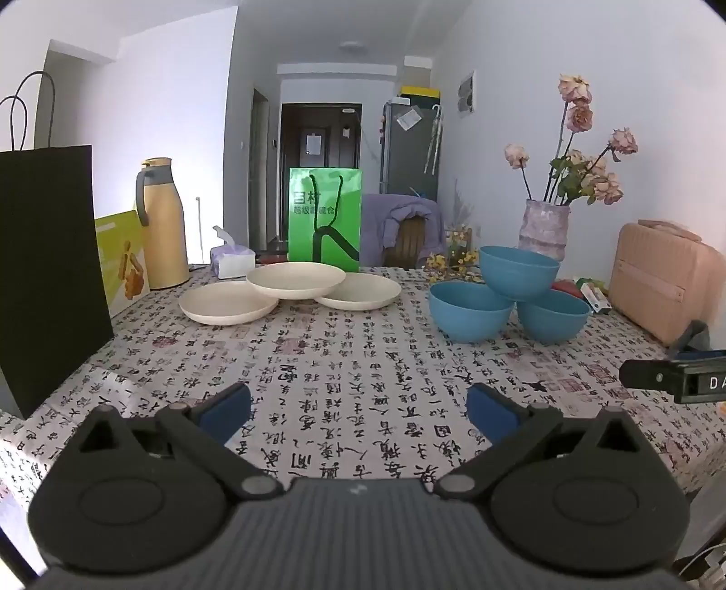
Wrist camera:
How far does the camera sit from the tablecloth seen at (363, 363)? Reply in plain English.
=> The picture puts the tablecloth seen at (363, 363) at a depth of 50.3 centimeters.
Now determine: the spot at (113, 344) or the spot at (230, 307), which is farther from the camera? Reply in plain English.
=> From the camera's viewpoint, the farther of the spot at (113, 344) and the spot at (230, 307) is the spot at (230, 307).
Is the spot at (154, 355) nearer the camera than the spot at (461, 213) is?
=> Yes.
The spot at (182, 422) or the spot at (385, 421), farther from camera? Reply in plain English.
=> Of the spot at (182, 422) and the spot at (385, 421), the camera is farther from the spot at (385, 421).
distance from camera to the spot at (202, 251)? Reply in plain English.
=> The spot at (202, 251) lies at roughly 311.4 centimeters from the camera.
Measure the straight-line distance from the tablecloth seen at (363, 363) to the spot at (154, 355). Reply in plain English.
=> The distance of the tablecloth seen at (363, 363) from the spot at (154, 355) is about 34.0 centimeters.
The spot at (113, 344) from the spot at (461, 213), distance? Reply in plain English.
=> The estimated distance from the spot at (461, 213) to the spot at (113, 344) is 266.9 centimeters.
